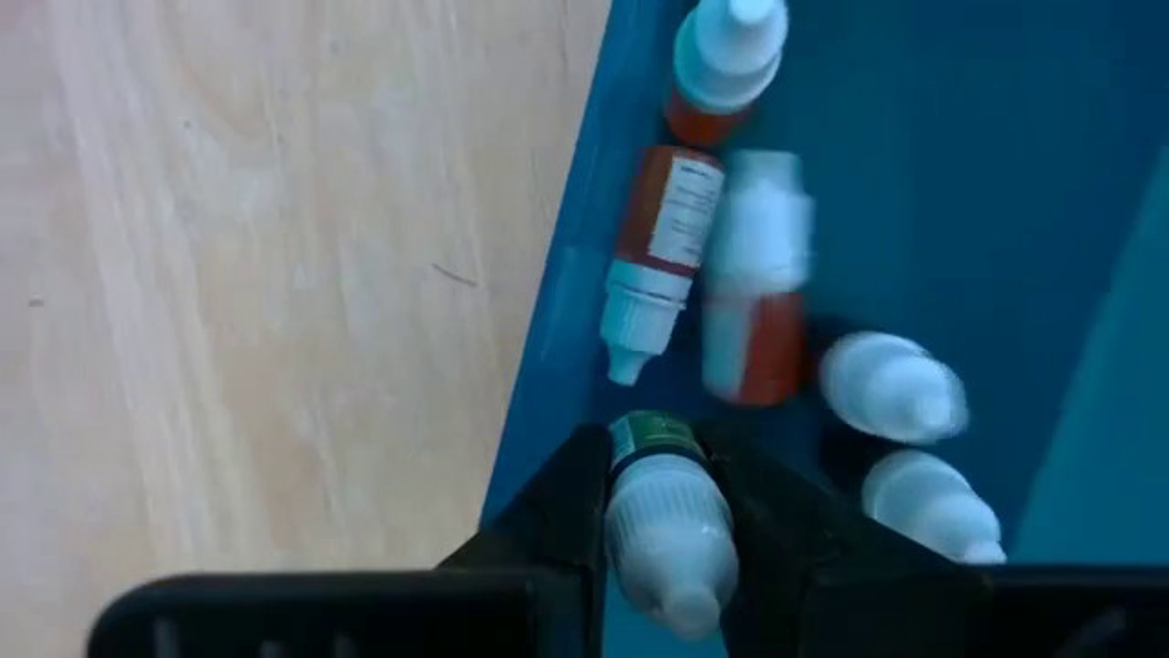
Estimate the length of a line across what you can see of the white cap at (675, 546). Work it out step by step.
Physical size: about 1.5 cm
Opposite edges: (611, 557), (731, 538)
Apparent size = sqrt((731 - 611)^2 + (557 - 538)^2) = 121 px
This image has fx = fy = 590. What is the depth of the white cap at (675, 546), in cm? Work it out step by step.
Depth = focal length * physical size / apparent size = 590 * 1.5 / 121 = 7.3 cm
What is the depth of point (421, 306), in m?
0.14
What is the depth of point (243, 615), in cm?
3.5
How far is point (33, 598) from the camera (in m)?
0.15
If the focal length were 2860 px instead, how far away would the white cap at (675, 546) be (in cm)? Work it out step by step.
Depth = focal length * physical size / apparent size = 2860 * 1.5 / 121 = 35.5 cm
